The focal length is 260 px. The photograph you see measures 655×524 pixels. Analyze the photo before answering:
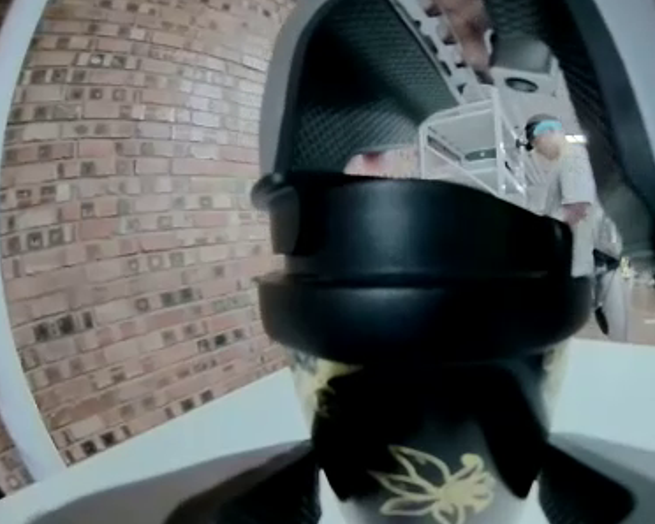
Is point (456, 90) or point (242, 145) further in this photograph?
point (242, 145)

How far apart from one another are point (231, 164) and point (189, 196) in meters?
0.199

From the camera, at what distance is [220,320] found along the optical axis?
977 millimetres

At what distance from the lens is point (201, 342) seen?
0.922m

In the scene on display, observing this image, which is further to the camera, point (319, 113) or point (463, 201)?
point (319, 113)

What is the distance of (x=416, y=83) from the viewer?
11.3cm

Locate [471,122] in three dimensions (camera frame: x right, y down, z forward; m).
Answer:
(0.942, -1.051, 1.640)

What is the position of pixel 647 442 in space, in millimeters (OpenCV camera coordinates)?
(295, 169, 93)

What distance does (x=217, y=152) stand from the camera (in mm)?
989

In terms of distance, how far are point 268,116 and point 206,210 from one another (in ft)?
3.151

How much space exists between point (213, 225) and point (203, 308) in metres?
0.287

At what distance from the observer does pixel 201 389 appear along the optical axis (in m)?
0.896

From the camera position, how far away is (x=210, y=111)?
3.149 ft

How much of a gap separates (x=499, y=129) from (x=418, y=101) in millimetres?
1774

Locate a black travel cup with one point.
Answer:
[441,484]

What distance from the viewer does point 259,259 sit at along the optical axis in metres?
1.096

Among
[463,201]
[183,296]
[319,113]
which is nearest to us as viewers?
[463,201]

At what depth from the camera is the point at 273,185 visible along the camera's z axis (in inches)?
3.89
